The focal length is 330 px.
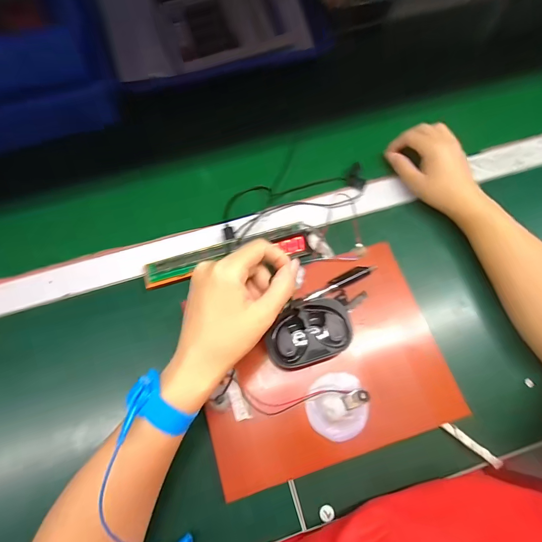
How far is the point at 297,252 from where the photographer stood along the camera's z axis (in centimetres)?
34.5

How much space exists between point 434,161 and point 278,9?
33.0 centimetres

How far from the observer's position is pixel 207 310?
245mm

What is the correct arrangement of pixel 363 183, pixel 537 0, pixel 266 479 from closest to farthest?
pixel 266 479 → pixel 363 183 → pixel 537 0

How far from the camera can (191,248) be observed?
1.285ft

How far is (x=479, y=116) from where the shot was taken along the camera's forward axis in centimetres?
129.5

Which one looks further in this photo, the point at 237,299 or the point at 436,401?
the point at 436,401

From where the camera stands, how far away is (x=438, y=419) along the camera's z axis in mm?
329

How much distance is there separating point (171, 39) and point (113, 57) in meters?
0.087

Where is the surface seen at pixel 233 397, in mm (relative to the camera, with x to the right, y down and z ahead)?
(-38, 129, 333)

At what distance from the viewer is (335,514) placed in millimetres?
309

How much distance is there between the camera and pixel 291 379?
0.339 meters

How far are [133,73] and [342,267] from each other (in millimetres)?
407

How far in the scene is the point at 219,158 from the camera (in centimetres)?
54.3

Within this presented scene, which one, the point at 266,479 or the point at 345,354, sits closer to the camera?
the point at 266,479

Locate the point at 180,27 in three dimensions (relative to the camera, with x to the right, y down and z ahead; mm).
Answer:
(-131, -351, 472)

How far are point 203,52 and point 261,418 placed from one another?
505 mm

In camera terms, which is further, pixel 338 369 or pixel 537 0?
pixel 537 0

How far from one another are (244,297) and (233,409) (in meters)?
0.141

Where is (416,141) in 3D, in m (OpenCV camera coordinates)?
(0.178, -0.159, 0.401)

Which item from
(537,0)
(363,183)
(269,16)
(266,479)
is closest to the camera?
(266,479)

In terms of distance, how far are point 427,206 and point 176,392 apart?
360mm

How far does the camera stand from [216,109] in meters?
0.518
